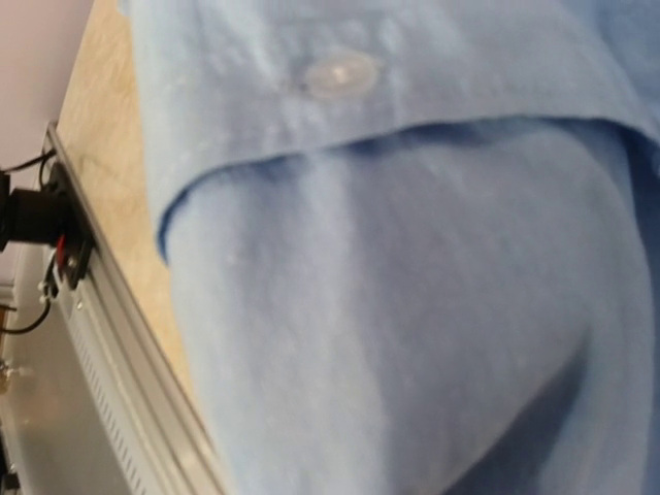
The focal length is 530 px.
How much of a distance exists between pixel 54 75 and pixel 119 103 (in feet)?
0.89

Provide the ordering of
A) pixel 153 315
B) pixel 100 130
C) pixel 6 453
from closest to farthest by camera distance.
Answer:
pixel 153 315 < pixel 100 130 < pixel 6 453

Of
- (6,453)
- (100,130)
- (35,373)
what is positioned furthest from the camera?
(6,453)

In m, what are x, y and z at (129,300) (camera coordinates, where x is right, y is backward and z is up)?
(-0.169, -0.437, -0.045)

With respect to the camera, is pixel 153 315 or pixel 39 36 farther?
pixel 39 36

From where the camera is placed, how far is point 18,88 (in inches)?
25.99

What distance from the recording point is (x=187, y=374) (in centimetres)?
35.8

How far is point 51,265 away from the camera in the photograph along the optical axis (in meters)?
0.62

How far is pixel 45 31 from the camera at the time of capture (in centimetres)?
63.3

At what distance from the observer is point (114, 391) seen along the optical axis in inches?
17.55

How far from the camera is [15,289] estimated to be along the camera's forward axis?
0.78 metres

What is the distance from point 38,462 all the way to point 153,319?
1.428 feet

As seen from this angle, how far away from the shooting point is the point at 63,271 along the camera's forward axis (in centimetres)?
55.7

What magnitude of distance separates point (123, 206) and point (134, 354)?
0.448 ft

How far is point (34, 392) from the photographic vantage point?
0.67 meters

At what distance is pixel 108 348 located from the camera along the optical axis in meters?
0.46

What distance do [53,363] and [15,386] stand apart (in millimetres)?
250

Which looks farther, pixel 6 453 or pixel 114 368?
pixel 6 453

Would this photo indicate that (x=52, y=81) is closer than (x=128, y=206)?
No

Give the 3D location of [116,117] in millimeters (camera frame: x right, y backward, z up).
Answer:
(-211, -503, 132)

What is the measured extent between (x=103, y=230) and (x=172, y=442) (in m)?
0.24

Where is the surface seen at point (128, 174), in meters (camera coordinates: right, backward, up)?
(-0.179, -0.461, 0.067)

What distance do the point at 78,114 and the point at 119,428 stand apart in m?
0.39
